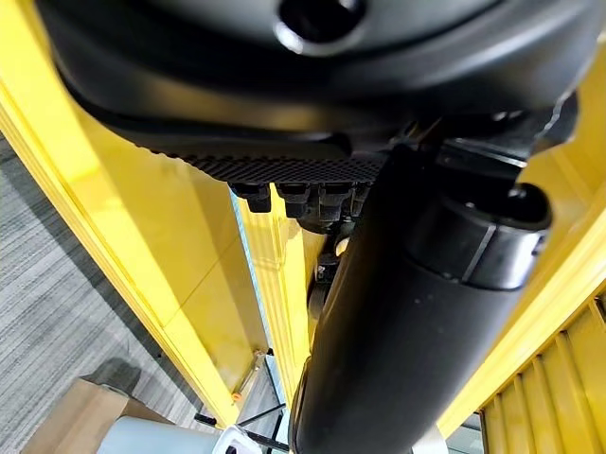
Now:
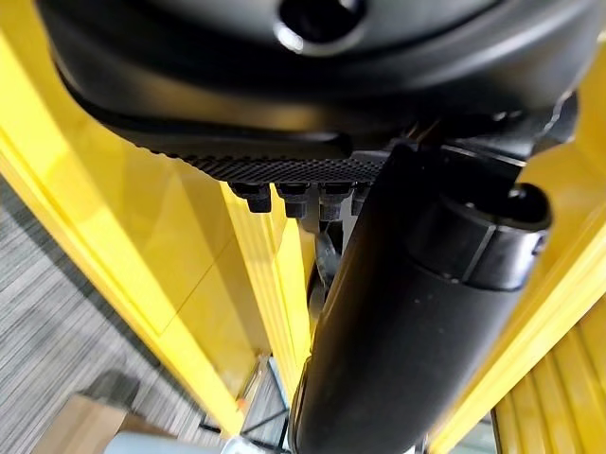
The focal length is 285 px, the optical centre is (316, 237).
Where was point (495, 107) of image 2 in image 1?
on the gripper
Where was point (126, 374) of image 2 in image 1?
[128, 362]
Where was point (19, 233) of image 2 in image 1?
[36, 224]
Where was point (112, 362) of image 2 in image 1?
[115, 351]
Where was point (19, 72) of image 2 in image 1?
[44, 73]
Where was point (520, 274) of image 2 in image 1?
on the gripper
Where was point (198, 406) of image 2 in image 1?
[195, 397]
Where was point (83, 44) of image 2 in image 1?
on the gripper
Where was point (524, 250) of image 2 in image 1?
on the gripper
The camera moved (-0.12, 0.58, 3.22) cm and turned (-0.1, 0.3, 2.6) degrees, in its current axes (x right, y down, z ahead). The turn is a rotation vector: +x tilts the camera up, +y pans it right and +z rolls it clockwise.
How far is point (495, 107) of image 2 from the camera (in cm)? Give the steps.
Match in image 1: it moves with the camera, so can't triangulate
Depth: about 6.3 cm
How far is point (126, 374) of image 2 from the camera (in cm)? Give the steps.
Match in image 1: (128, 362)
Lens distortion: small
With the camera's turn undone = (128, 362) rotated by (0.1, -0.3, -2.6) degrees = (132, 370)
Parallax in x = 132 - 126 = 6 px, too small to triangulate
Depth: about 84.0 cm
